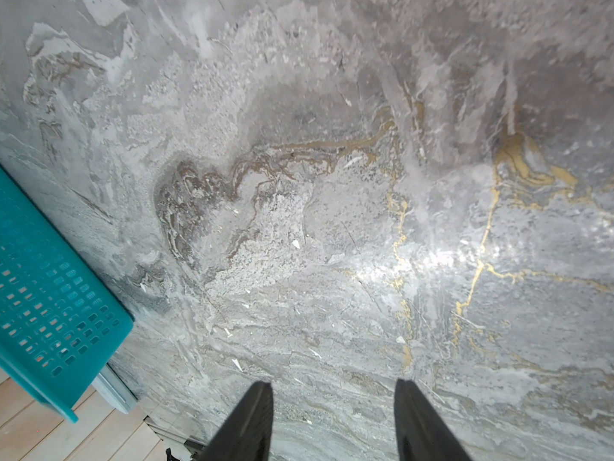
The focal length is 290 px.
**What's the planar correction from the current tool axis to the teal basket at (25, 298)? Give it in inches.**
left by 13.0, down by 4.1

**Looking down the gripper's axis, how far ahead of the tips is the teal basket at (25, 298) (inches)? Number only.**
6.9

